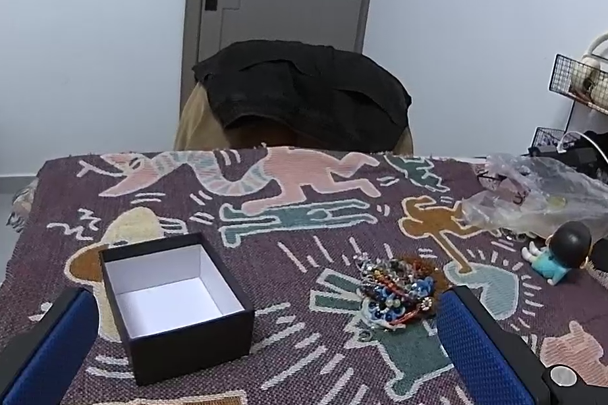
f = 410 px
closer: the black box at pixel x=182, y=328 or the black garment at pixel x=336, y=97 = black box
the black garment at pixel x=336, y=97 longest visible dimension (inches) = 19.2
